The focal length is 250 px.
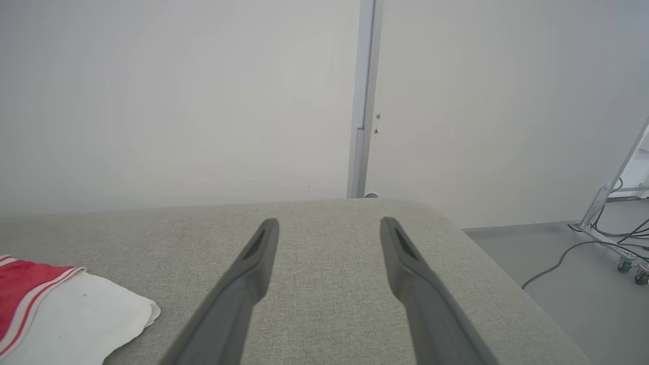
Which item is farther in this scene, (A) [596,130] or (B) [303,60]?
(A) [596,130]

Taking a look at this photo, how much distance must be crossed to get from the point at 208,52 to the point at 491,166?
2.756ft

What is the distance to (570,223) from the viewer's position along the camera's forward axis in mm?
944

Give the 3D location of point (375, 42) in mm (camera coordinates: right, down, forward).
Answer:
(124, -332, 588)

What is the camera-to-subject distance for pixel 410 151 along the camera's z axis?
72.7 centimetres

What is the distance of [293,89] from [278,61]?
63 millimetres

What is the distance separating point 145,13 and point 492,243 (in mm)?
1158

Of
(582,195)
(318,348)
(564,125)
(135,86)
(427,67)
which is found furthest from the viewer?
(582,195)

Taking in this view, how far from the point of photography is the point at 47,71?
1.418ft

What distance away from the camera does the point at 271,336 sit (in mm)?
222

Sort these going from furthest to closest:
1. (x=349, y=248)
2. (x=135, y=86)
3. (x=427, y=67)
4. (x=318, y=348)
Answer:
1. (x=427, y=67)
2. (x=135, y=86)
3. (x=349, y=248)
4. (x=318, y=348)

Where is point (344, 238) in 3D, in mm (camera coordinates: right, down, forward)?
(30, 81, 356)

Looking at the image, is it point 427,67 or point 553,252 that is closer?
point 427,67

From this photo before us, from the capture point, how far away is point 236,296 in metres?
0.072

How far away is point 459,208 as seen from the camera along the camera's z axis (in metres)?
0.840

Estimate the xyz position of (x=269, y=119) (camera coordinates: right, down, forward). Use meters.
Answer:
(-0.119, -0.138, 0.551)

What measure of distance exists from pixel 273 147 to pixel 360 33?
32.3 cm

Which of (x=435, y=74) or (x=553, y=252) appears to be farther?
(x=553, y=252)

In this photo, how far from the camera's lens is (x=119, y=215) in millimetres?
390

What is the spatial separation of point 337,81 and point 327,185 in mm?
253

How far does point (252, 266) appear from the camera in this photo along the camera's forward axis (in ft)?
0.263

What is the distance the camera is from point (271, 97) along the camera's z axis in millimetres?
532

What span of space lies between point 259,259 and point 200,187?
0.575 metres
